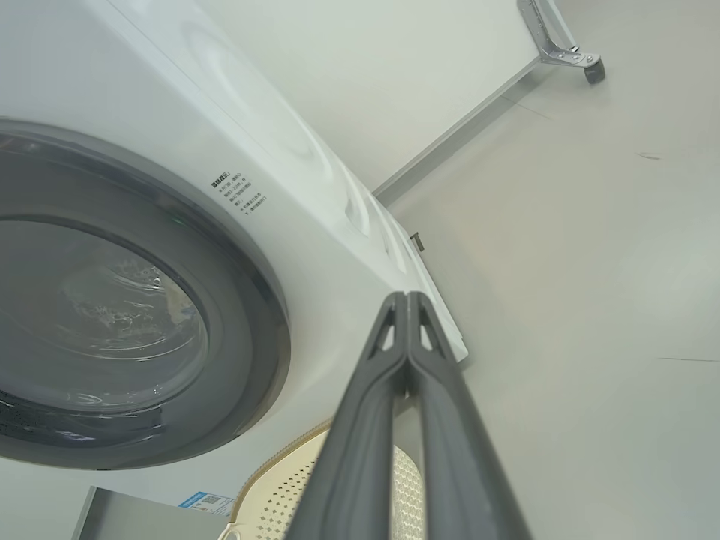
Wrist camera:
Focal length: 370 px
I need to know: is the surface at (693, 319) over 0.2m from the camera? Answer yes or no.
yes
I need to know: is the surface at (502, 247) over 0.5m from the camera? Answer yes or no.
yes
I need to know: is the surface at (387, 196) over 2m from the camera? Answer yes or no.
no
